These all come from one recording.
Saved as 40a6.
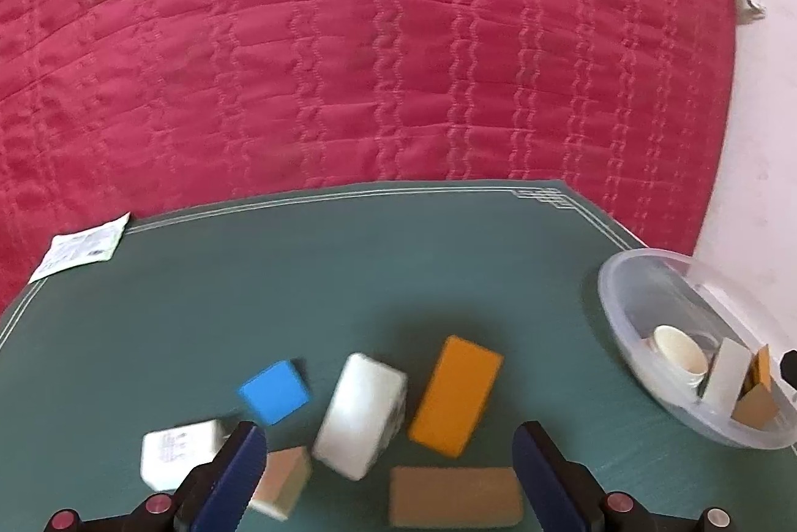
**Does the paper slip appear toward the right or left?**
left

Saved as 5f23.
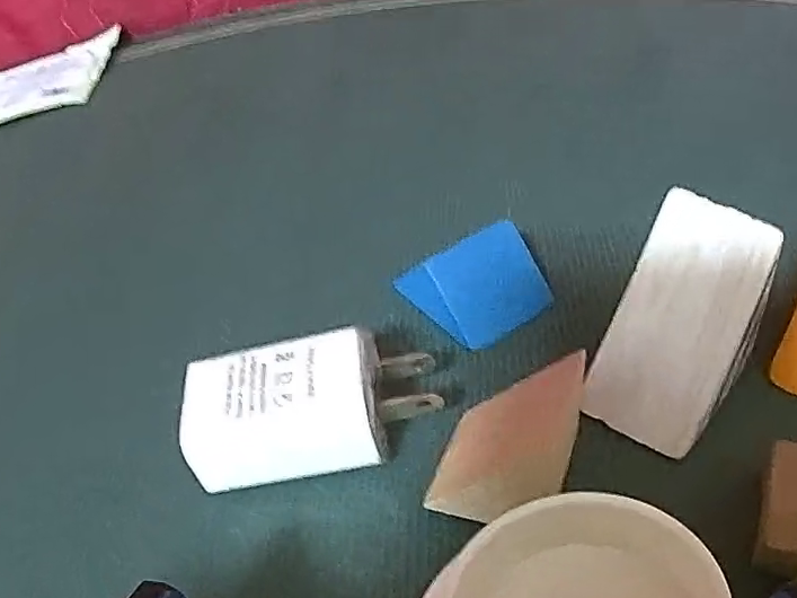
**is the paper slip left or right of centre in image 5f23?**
left

